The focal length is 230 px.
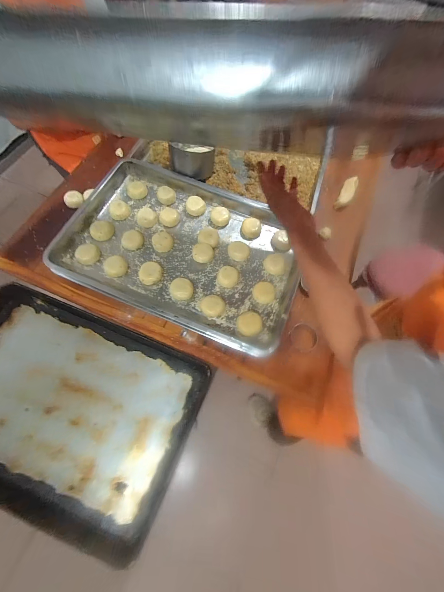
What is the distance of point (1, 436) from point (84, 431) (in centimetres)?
18.8

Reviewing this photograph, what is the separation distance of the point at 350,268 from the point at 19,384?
1.004 m

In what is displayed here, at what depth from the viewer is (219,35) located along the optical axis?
0.444 feet

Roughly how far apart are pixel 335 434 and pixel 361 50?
1.904 feet

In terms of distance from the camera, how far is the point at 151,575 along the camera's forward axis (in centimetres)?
119.8

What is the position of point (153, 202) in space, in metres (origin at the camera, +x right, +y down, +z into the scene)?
(-0.205, -0.281, 0.697)

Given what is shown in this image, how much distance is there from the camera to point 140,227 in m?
0.654

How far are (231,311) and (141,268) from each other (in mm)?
251

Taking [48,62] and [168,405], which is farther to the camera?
[168,405]

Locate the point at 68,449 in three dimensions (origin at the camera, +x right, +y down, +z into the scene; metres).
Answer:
(-0.356, 0.356, 0.540)

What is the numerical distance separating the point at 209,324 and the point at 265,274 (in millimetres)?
200

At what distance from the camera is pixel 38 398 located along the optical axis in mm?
577

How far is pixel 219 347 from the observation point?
0.574m

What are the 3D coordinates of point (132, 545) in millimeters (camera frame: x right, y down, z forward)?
(-184, 512, 476)

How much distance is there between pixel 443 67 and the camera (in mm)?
138

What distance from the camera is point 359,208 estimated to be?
2.436 feet

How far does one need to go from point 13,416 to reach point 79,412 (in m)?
0.156

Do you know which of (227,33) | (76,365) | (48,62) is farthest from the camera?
(76,365)

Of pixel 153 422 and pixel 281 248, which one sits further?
pixel 281 248

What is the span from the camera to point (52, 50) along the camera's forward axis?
0.151 metres

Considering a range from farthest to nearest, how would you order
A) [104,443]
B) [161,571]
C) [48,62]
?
[161,571]
[104,443]
[48,62]

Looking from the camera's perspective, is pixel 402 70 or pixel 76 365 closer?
pixel 402 70

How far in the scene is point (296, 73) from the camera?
0.152 m
